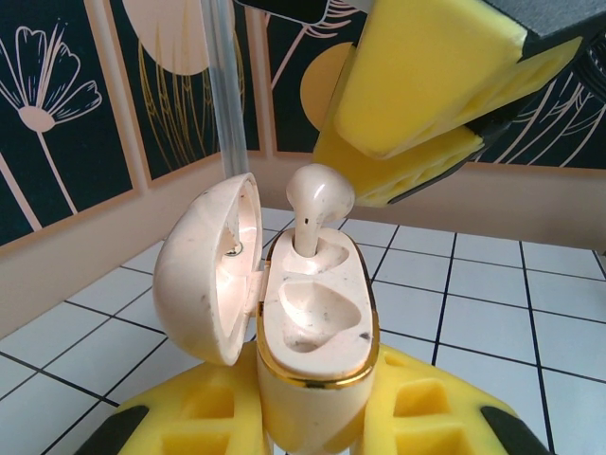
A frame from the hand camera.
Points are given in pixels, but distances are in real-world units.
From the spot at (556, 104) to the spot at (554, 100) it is 0.7cm.
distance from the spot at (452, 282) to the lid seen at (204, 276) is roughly 51.7cm
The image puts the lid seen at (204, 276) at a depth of 6.5cm.
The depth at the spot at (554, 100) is 57.8cm.
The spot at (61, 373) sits 41.0cm from the camera.
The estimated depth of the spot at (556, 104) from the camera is 58.0cm.
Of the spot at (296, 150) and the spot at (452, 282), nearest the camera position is the spot at (452, 282).
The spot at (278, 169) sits 83.5cm from the camera.
